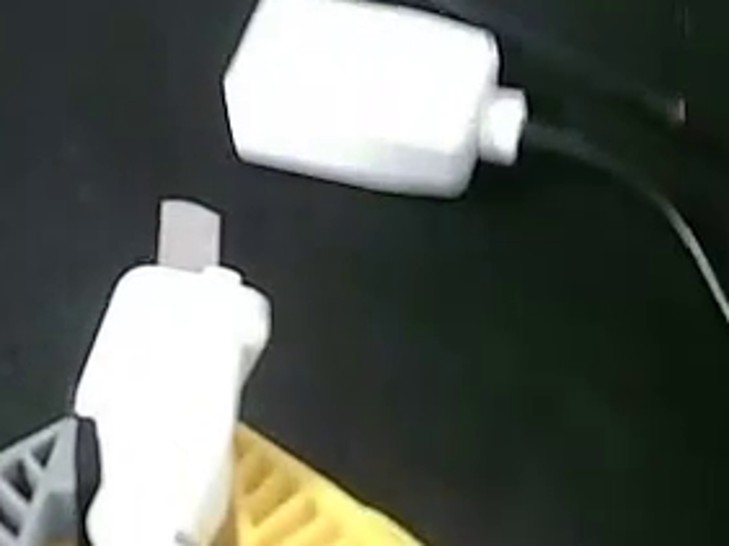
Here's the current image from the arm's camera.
the spot at (x=699, y=498) observed depth (cm):
22.6
range to the spot at (x=213, y=78) (cm):
25.6
range to the spot at (x=158, y=42) (cm):
26.0
distance the spot at (x=386, y=508) to the spot at (x=598, y=122) (cm):
8.8
the spot at (x=386, y=508) distance from viewpoint (cm):
22.8
the spot at (x=598, y=122) z-depth (cm):
24.8
